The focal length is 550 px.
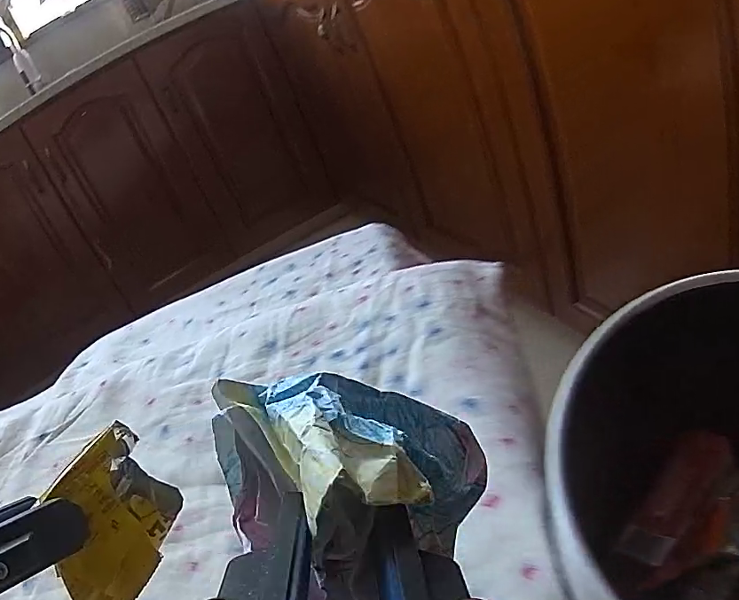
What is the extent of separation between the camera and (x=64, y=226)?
4.302 ft

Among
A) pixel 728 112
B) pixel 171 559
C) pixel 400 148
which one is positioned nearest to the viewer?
pixel 171 559

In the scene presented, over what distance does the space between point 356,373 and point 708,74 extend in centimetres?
42.8

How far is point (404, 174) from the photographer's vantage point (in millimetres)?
1158

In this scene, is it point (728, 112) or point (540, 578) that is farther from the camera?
point (728, 112)

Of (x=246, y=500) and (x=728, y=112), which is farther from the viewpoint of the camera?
(x=728, y=112)

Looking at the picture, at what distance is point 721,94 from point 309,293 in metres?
0.440

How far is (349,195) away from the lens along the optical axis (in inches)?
61.56

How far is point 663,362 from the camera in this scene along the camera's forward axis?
0.230 meters

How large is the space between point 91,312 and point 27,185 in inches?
16.35

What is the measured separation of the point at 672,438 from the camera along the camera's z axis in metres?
0.251

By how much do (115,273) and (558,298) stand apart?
1.162 metres

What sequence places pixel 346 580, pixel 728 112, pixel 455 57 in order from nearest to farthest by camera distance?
pixel 346 580 < pixel 728 112 < pixel 455 57

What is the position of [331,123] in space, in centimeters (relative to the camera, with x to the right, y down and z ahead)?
(-9.3, -45.6, 135.8)

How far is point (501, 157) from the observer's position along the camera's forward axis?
0.804 m

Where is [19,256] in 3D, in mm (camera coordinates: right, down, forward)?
(-949, -147, 1274)

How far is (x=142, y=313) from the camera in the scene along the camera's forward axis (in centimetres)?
149.2

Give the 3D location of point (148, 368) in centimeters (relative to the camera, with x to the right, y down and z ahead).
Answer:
(-16.0, 4.7, 37.3)

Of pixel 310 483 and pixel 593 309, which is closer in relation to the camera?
pixel 310 483

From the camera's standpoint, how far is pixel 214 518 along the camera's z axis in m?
0.241

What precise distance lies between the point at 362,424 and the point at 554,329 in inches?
33.80

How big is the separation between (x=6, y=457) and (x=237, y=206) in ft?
4.029

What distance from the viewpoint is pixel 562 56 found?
1.872 feet
